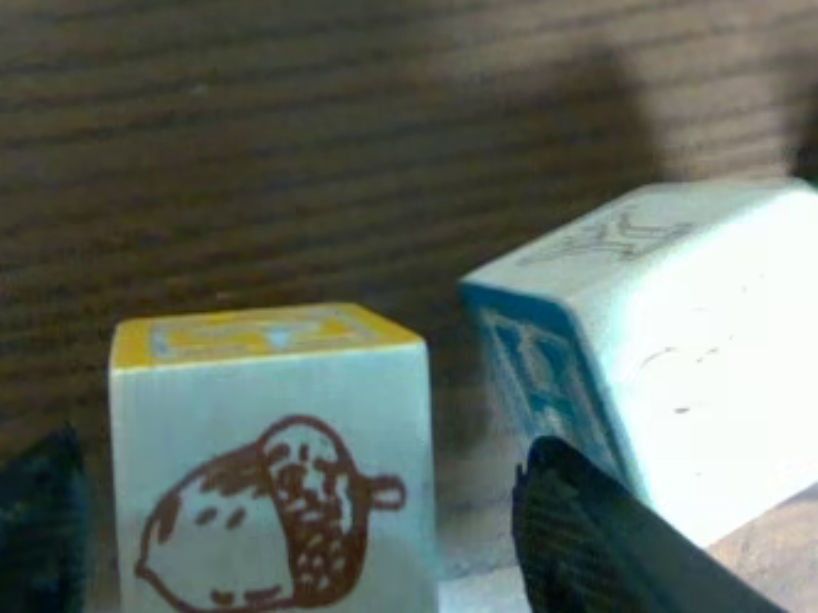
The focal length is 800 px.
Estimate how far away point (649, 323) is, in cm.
8.3
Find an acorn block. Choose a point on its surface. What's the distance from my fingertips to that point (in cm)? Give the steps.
Where the fingertips would meet: pixel (293, 478), depth ~ 9.5 cm
Acorn block: pixel (274, 476), depth ~ 7.3 cm
Ahead = object depth - fingertip depth = 7.3 - 9.5 = -2.2 cm
Right of the fingertips ~ -0.2 cm
Down from the fingertips ~ -0.8 cm
Straight-line distance = sqrt(ahead**2 + right**2 + down**2) = sqrt((-2.2)**2 + (-0.2)**2 + (-0.8)**2) = 2.3 cm
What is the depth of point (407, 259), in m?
0.11
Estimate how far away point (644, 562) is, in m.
0.07
